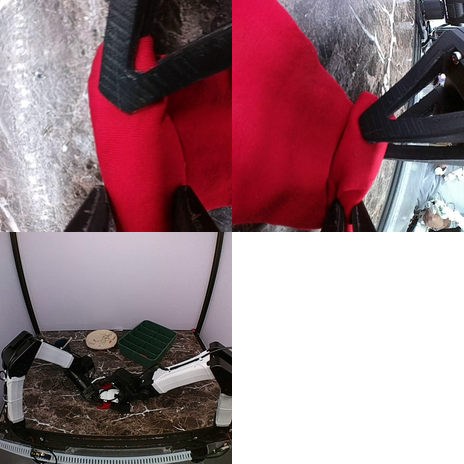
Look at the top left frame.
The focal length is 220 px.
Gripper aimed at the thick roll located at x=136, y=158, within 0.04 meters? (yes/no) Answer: Yes
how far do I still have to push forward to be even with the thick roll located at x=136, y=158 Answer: About 0.008 meters
